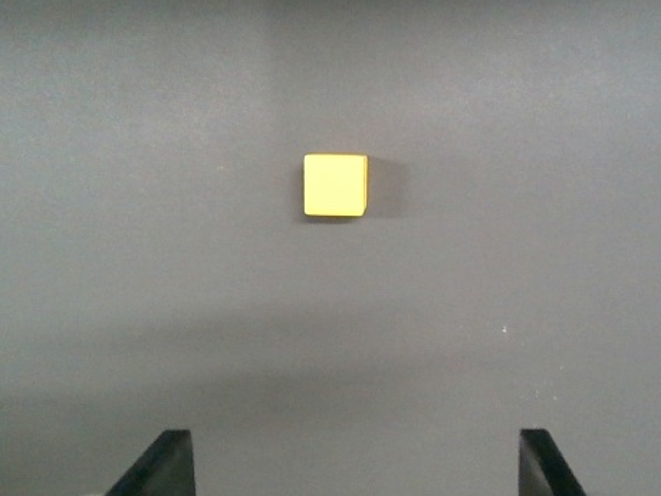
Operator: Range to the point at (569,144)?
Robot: 48.5 cm
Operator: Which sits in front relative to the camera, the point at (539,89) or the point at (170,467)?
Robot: the point at (170,467)
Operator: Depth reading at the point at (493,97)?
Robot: 48.7 cm
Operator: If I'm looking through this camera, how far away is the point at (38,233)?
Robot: 56.3 cm
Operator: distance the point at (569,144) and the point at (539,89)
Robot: 5.6 cm
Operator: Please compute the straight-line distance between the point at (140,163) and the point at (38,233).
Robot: 12.6 cm
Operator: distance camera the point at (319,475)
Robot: 57.2 cm
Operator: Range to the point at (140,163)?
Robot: 53.8 cm
